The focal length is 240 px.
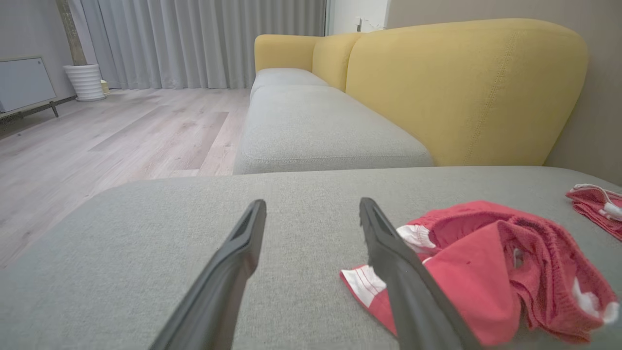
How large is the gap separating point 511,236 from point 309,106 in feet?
2.73

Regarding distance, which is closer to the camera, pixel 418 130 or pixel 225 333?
pixel 225 333

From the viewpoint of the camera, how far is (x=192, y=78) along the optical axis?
3315 millimetres

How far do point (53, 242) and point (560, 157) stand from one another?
1.11 m

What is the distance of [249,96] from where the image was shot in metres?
2.98

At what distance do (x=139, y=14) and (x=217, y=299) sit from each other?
4.13 meters

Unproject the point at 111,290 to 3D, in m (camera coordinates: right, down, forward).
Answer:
(-0.190, 0.101, 0.218)

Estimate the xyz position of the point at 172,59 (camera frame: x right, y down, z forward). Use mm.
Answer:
(-1884, -1722, 3150)

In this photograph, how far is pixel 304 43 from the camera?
2506mm

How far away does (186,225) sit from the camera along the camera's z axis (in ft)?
0.98

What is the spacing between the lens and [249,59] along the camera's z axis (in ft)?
10.91

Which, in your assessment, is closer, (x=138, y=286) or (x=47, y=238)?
(x=138, y=286)

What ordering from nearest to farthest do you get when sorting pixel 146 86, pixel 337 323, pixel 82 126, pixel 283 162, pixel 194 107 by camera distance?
pixel 337 323 → pixel 283 162 → pixel 82 126 → pixel 194 107 → pixel 146 86

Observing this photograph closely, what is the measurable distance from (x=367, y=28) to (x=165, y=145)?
69.76 inches

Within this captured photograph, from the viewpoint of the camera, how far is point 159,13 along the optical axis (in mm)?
2891

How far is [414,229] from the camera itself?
0.25m

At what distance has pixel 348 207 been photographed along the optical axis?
335 mm

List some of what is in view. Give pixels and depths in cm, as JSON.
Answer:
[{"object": "shorts", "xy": [485, 271], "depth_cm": 18.2}]
